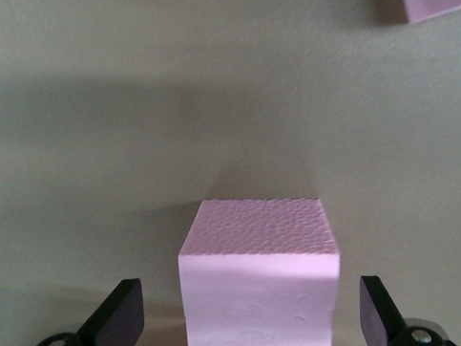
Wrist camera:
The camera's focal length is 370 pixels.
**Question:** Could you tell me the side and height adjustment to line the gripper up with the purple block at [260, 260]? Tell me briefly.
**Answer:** 0.5 cm to the right and 2.5 cm up, roughly.

